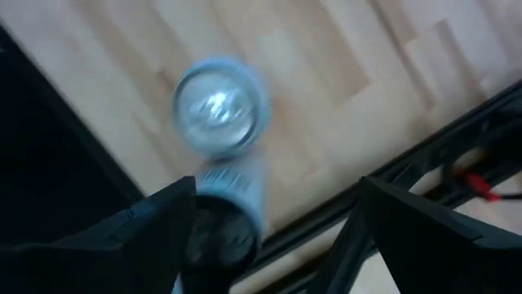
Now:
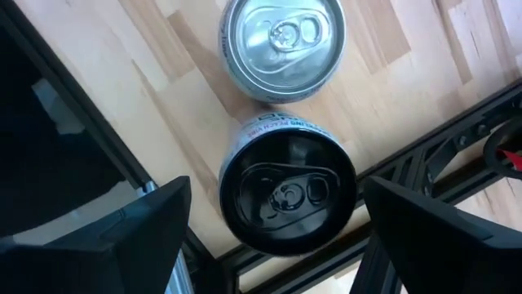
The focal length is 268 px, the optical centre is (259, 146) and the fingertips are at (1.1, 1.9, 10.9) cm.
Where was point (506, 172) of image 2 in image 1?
[472, 194]
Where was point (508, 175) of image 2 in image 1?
[476, 196]
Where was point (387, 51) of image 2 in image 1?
[348, 85]
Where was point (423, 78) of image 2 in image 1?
[387, 107]
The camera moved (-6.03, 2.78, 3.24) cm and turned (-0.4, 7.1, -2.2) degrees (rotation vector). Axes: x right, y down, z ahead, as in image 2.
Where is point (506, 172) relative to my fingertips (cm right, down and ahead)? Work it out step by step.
Same point in image 1: (472, 194)
Lens distortion: small
Corrected for the turn = (472, 194) rotated by (0.4, -7.1, 2.2) degrees = (421, 195)
Shift in x = 421 - 506 = -85 px
Pixels from centre = 421 - 259 = 162 px
Depth = (focal length · move right - pixels from centre · move ahead) / shift = (268 · (-6.03) - 162 · 3.24) / (-85) = (-1616.04 - 524.88) / (-85) = -2140.92 / (-85) = 25.2 cm
Right of the camera ≈ 23.6 cm
Down from the camera ≈ 2.5 cm
Offset = (right, down, depth) - fingertips = (23.6, 2.5, 25.2) - (1.1, 1.9, 10.9) = (22.5, 0.6, 14.3) cm
If I closed now, would that point be between the fingertips? no
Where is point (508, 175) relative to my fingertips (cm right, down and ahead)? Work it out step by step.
Same point in image 1: (476, 196)
Lens distortion: small
Corrected for the turn = (476, 196) rotated by (0.4, -7.1, 2.2) degrees = (424, 197)
Shift in x = 424 - 508 = -84 px
Pixels from centre = 424 - 259 = 165 px
Depth = (focal length · move right - pixels from centre · move ahead) / shift = (268 · (-6.03) - 165 · 3.24) / (-84) = (-1616.04 - 534.6) / (-84) = -2150.64 / (-84) = 25.6 cm
Right of the camera ≈ 24.2 cm
Down from the camera ≈ 2.8 cm
Offset = (right, down, depth) - fingertips = (24.2, 2.8, 25.6) - (1.1, 1.9, 10.9) = (23.1, 0.9, 14.7) cm
If I closed now, would that point be between the fingertips? no
